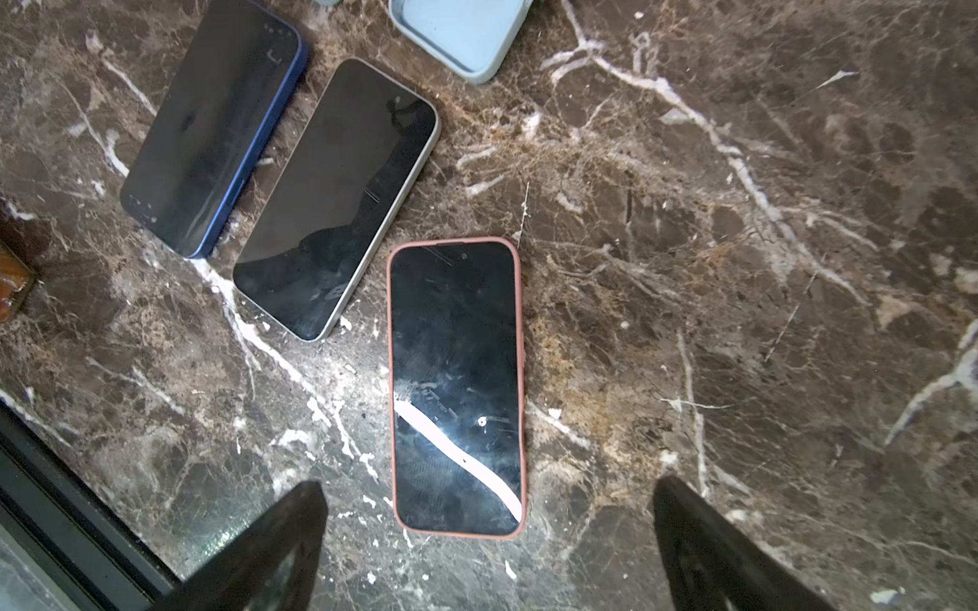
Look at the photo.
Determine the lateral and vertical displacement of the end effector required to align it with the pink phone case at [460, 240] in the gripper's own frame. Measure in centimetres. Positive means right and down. -1.3, -3.2
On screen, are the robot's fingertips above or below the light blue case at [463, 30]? Below
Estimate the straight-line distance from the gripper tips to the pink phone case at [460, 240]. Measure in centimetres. 12.3
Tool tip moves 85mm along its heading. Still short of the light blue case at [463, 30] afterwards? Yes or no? Yes
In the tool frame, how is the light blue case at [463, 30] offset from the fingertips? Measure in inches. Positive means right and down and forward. -0.5, -5.1, 7.0
